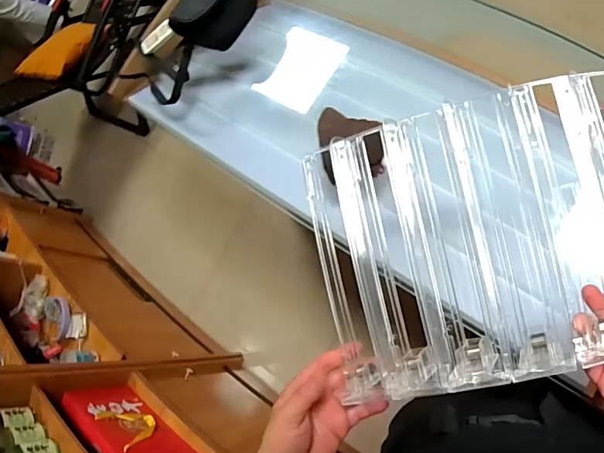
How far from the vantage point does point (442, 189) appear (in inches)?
17.84

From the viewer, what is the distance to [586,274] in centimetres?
38.3

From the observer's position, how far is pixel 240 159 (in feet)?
2.917

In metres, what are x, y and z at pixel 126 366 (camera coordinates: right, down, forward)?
(-0.532, 0.376, 1.271)

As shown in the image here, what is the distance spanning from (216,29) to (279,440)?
26.74 inches

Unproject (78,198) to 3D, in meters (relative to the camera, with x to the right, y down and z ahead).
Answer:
(-1.280, -0.178, 2.457)

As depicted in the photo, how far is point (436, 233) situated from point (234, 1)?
613 millimetres

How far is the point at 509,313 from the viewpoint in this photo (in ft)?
1.353

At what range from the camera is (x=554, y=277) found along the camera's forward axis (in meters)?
0.395

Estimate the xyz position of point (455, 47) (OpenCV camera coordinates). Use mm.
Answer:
(294, -377, 898)

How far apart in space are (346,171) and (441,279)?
0.155m

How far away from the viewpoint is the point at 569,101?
0.394 m

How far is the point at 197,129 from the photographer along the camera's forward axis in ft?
3.121

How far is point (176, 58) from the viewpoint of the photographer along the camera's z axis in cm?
89.4

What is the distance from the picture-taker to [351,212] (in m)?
0.506

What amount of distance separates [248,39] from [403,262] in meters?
0.831

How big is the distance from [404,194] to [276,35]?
0.759 m
